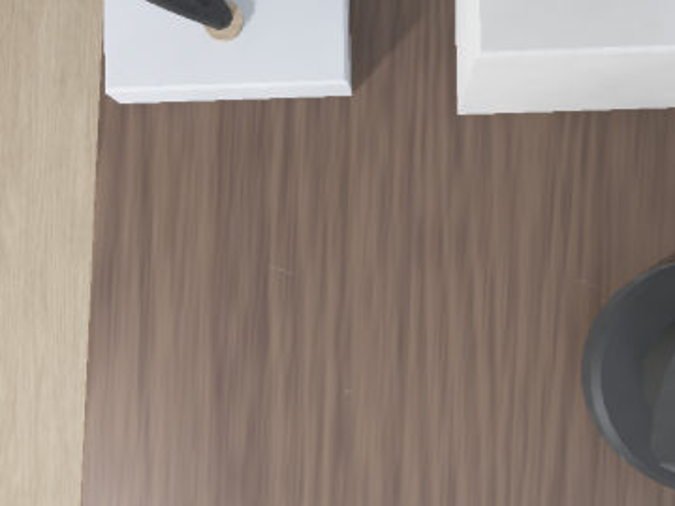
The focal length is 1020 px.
What is the depth separation between the point at (390,350) and the point at (55,394), the farther of the two in inches? Use a full sentence.
Measured from the camera, the point at (55,394) sits behind the point at (390,350) by 35.4 inches.
quick q: the point at (660,379) under 10 inches from the cam? Return a boolean.
false
I want to know how far the point at (506,111) is from the camera. Answer in inches. Use a full sentence.
From the lens, the point at (506,111) is about 21.2 inches away.
Compute the depth of the point at (478,341) in camera coordinates. Answer in inches. Use a full sentence.
The distance between the camera and the point at (478,341) comes out to 21.2 inches.
How far off is the point at (619,424) from whoever took this picture in inches? Use a full sentence.
The point at (619,424) lies at roughly 19.6 inches from the camera.
